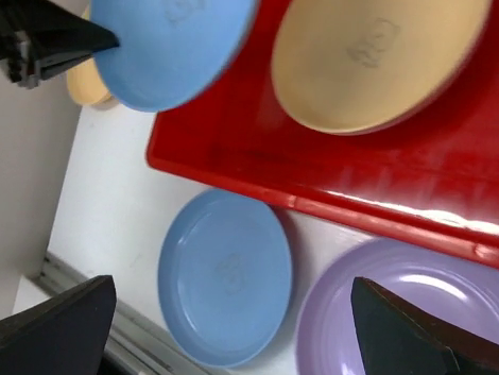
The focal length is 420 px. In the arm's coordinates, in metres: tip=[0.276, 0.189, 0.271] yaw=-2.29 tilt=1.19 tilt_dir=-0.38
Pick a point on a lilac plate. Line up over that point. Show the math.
Lilac plate: at (469, 294)
Spot straight below the gripper: (438, 302)
Gap right in the image ≈ 0.024 m
Gap up in the image ≈ 0.005 m
Image right, in the arm's axes = (cos(yaw), sin(yaw)) = (cos(-2.29), sin(-2.29)) = (-0.659, -0.752)
Image up, in the arm's axes = (-sin(yaw), cos(yaw)) = (0.752, -0.659)
Move = gap right × image right + gap up × image up = 0.024 × (-0.659, -0.752) + 0.005 × (0.752, -0.659) = (-0.012, -0.021) m
Goal = tip + move = (0.276, 0.189) + (-0.012, -0.021) = (0.264, 0.168) m
Length of the move = √((-0.012)² + (-0.021)²) = 0.024 m
Lined up already (within 0.02 m)? 0.024 ≥ 0.02, so no
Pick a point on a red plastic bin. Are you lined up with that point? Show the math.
Red plastic bin: at (469, 180)
Spot straight below the gripper: (438, 302)
Gap right in the image ≈ 0.034 m
Gap up in the image ≈ 0.096 m
Image right, in the arm's axes = (cos(yaw), sin(yaw)) = (cos(-2.29), sin(-2.29)) = (-0.659, -0.752)
Image up, in the arm's axes = (-sin(yaw), cos(yaw)) = (0.752, -0.659)
Move = gap right × image right + gap up × image up = 0.034 × (-0.659, -0.752) + 0.096 × (0.752, -0.659) = (0.050, -0.089) m
Goal = tip + move = (0.276, 0.189) + (0.050, -0.089) = (0.326, 0.100) m
Length of the move = √(0.050² + (-0.089)²) = 0.102 m
Lined up (within 0.02 m)? 0.102 ≥ 0.02, so no
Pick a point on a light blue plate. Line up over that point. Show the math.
Light blue plate: at (224, 270)
Spot straight below the gripper: (438, 302)
Gap right in the image ≈ -0.231 m
Gap up in the image ≈ 0.042 m
Image right, in the arm's axes = (cos(yaw), sin(yaw)) = (cos(-2.29), sin(-2.29)) = (-0.659, -0.752)
Image up, in the arm's axes = (-sin(yaw), cos(yaw)) = (0.752, -0.659)
Move = gap right × image right + gap up × image up = -0.231 × (-0.659, -0.752) + 0.042 × (0.752, -0.659) = (0.184, 0.146) m
Goal = tip + move = (0.276, 0.189) + (0.184, 0.146) = (0.460, 0.335) m
Length of the move = √(0.184² + 0.146²) = 0.235 m
Lined up already (within 0.02 m)? 0.235 ≥ 0.02, so no
